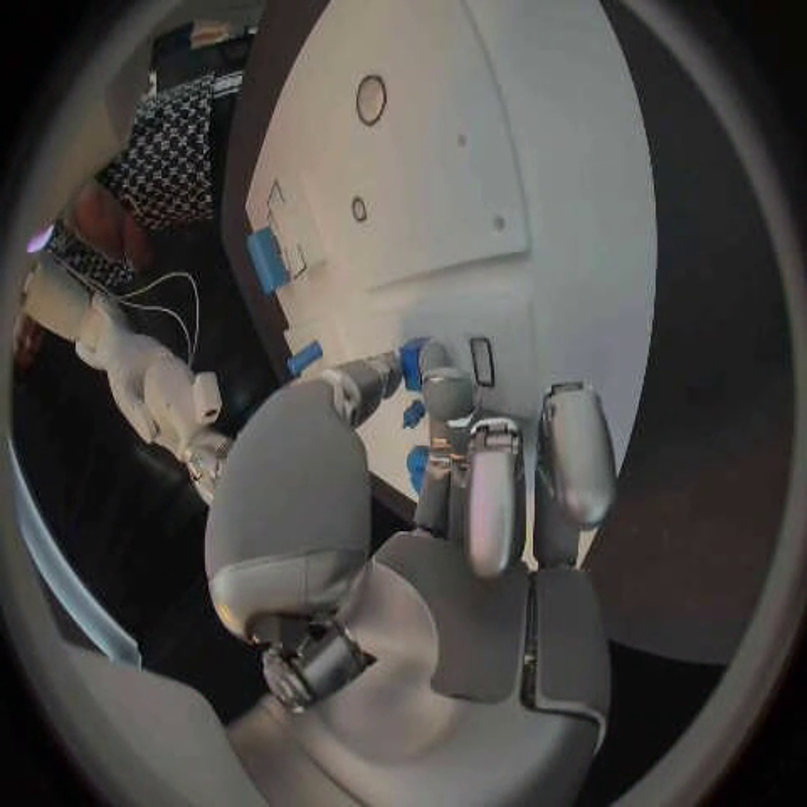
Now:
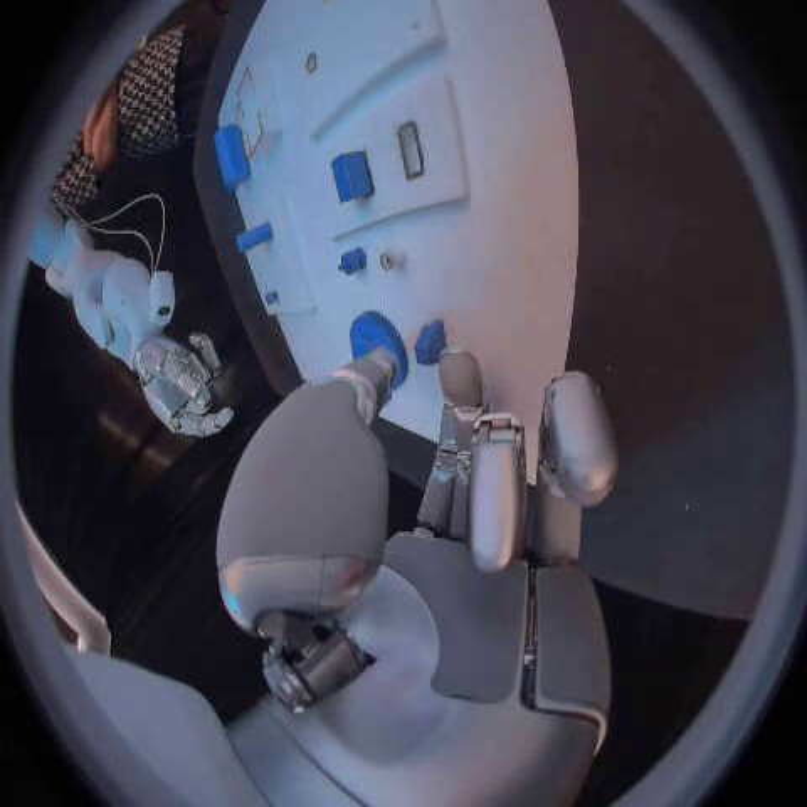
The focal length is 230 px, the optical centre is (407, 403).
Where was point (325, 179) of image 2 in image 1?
[382, 335]
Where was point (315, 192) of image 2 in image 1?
[370, 341]
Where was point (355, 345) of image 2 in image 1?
[414, 474]
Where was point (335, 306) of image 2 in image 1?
[390, 429]
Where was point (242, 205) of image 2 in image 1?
[282, 303]
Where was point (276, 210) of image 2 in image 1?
[324, 332]
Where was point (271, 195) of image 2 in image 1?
[317, 315]
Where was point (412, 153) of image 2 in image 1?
[484, 363]
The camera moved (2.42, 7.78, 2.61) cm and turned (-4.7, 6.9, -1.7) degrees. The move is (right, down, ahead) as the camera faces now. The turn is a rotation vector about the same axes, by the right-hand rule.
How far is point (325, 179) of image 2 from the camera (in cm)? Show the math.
Same point in image 1: (382, 335)
Lens distortion: too large to triangulate
Depth ≈ 13.1 cm
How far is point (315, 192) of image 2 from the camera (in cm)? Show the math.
Same point in image 1: (370, 341)
Lens distortion: too large to triangulate
Depth ≈ 14.2 cm
